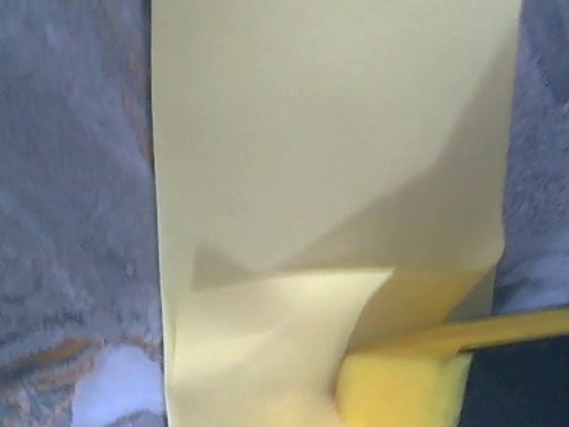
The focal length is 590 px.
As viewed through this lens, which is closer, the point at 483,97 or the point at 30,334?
the point at 30,334

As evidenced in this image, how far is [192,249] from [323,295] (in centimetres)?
3.5

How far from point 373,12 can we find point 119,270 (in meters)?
0.078

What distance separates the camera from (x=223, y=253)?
12.4 centimetres

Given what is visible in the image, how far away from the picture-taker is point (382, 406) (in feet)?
0.410

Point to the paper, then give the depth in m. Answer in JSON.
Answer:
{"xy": [329, 106], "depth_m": 0.131}

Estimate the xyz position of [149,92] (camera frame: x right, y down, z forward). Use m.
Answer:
(-0.024, -0.022, 0.113)

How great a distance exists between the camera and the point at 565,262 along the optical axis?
18.3cm

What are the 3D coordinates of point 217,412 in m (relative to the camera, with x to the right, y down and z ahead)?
(-0.015, 0.044, 0.129)

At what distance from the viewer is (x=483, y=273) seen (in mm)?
164

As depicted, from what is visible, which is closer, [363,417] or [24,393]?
[24,393]

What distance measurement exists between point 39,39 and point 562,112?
0.140 m

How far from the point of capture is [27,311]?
0.108 meters

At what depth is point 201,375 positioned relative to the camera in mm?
126

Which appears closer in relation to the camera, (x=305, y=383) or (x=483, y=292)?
(x=305, y=383)

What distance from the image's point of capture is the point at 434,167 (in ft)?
0.489

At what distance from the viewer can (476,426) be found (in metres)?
0.108

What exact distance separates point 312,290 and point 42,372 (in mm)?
59
